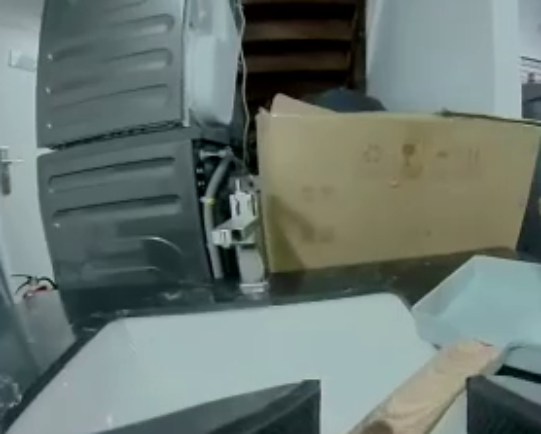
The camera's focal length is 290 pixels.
distance from pixel x=384, y=267 to pixel x=209, y=343 (millimetres) ... 302
shallower of pixel x=209, y=343 and pixel x=146, y=327 ... pixel x=209, y=343
camera range to pixel x=504, y=100 (millimetres) ... 600
pixel x=242, y=232 distance from lens (millimetres) ... 376
d_depth(pixel x=384, y=267, pixel x=265, y=324) (millimetres) ... 81
range to pixel x=497, y=226 (millimetres) ... 464
d(pixel x=242, y=232, pixel x=497, y=226) (millimetres) ... 483
